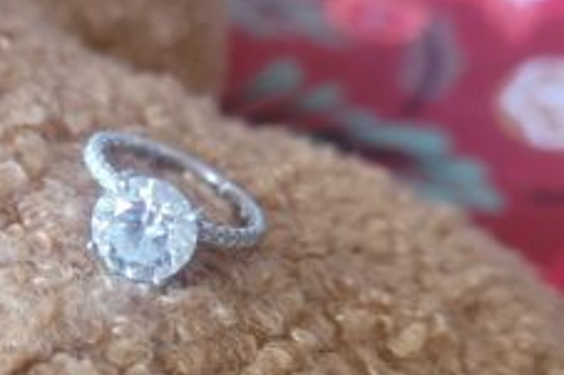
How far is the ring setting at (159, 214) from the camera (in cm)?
7.3
